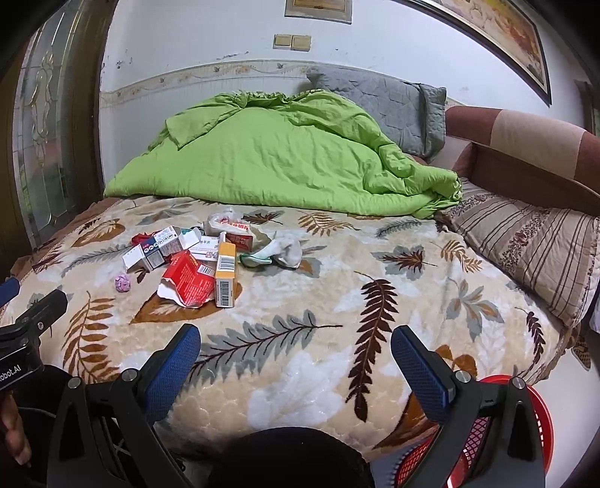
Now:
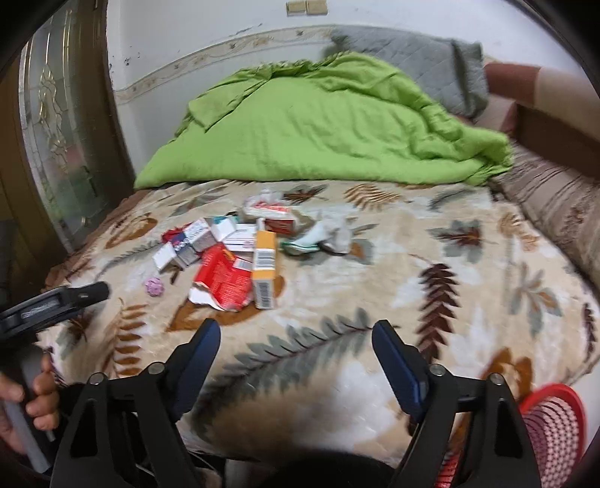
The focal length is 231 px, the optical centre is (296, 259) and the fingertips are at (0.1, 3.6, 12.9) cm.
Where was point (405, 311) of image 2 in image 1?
[347, 314]
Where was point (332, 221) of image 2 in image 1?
[287, 239]
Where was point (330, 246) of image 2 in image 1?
[283, 261]
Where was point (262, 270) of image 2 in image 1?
[224, 271]
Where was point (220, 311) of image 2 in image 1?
[183, 307]
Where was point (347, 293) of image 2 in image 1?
[296, 299]
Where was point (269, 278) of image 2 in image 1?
[230, 278]
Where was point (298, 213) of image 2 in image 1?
[256, 231]
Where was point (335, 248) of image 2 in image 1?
[287, 262]
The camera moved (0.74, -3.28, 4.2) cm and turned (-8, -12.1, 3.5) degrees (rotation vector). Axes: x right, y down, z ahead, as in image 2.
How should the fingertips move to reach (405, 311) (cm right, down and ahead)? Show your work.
Match in image 1: (347, 314)
Lens distortion: too large to triangulate
Depth by eye ≈ 23.9 cm
Right of the camera ≈ 12.5 cm
Down from the camera ≈ 5.9 cm
Offset = (right, down, depth) - fingertips = (12.5, 5.9, 23.9) - (0.1, 3.6, 12.9) = (12.4, 2.3, 11.0) cm
Is that point where the fingertips would close? no
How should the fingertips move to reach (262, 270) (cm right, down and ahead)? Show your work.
Match in image 1: (224, 271)
Lens distortion: small
With the camera's turn undone = (224, 271) rotated by (8, 12.1, -3.5) degrees = (275, 242)
Parallax in y = 242 - 270 = -28 px
Pixels from centre = 242 - 259 = -17 px
Depth = (focal length · move down - pixels from centre · move ahead) / parallax = (231 · (-3.28) - (-17) · 4.2) / (-28) = (-757.68 - (-71.4)) / (-28) = -686.28 / (-28) = 24.5 cm
Right of the camera = (x - centre x) · depth / focal length = (262 - 296) · 24.5 / 231 = -3.6 cm
Down from the camera = (y - centre y) · depth / focal length = (270 - 259) · 24.5 / 231 = 1.2 cm
Offset = (right, down, depth) - fingertips = (-3.6, 1.2, 24.5) - (0.1, 3.6, 12.9) = (-3.7, -2.4, 11.6) cm
Is that point where the fingertips would close? no
